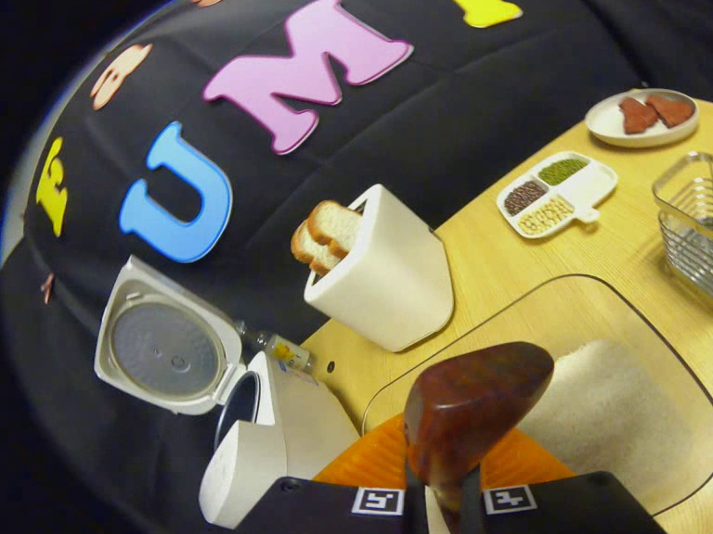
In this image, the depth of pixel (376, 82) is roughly 479 mm.
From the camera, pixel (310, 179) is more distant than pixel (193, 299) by 187 mm.
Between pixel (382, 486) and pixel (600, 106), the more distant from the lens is pixel (600, 106).
